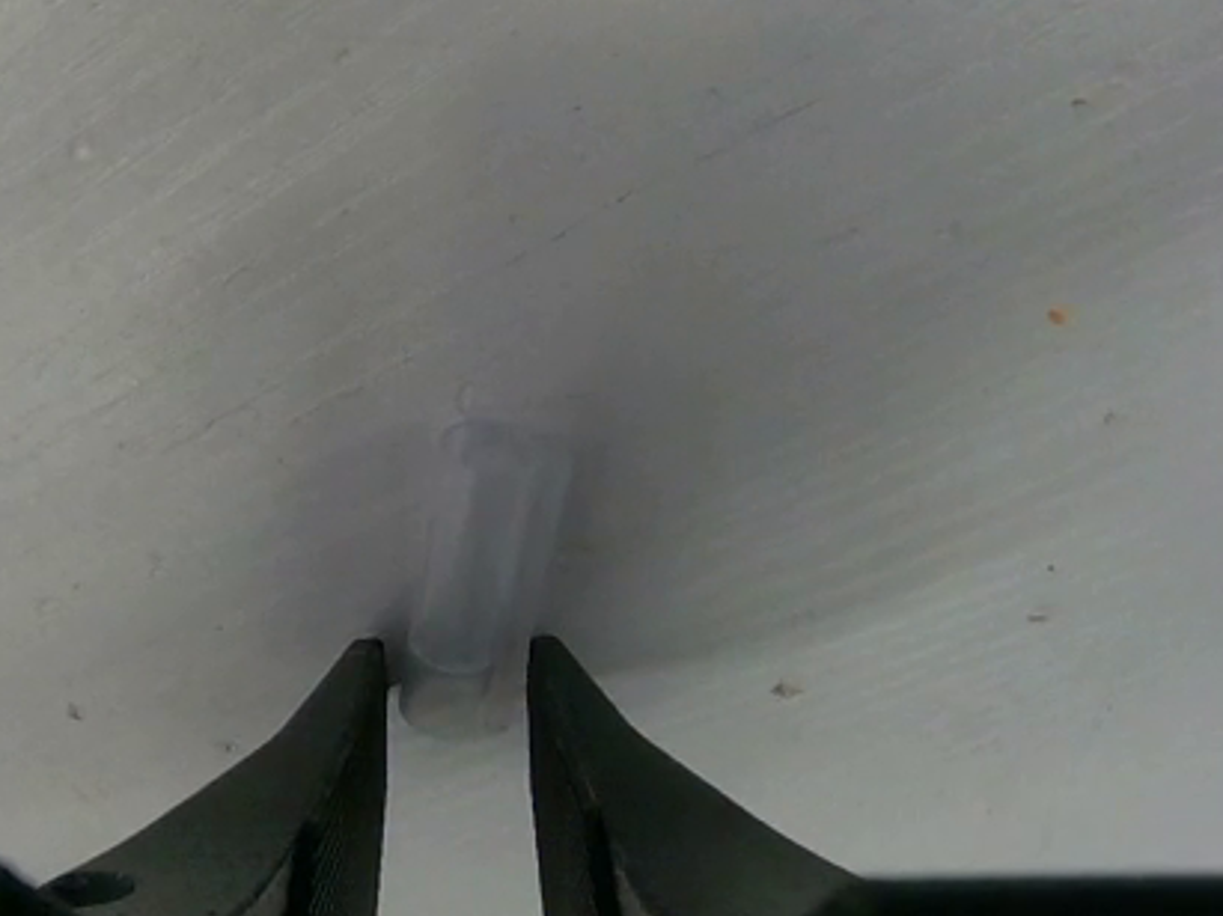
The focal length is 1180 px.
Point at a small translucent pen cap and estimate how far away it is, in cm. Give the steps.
Location: (498, 495)
Edge pixels: (424, 571), (538, 590)
Size in the image = sqrt((538 - 424)^2 + (590 - 571)^2) = 116 px
Real size ≈ 1.4 cm
Distance = focal length * real size / size in the image = 1180 * 1.4 / 116 = 14.2 cm
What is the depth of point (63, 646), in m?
0.149
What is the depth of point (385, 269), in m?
0.120
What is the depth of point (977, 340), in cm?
12.3
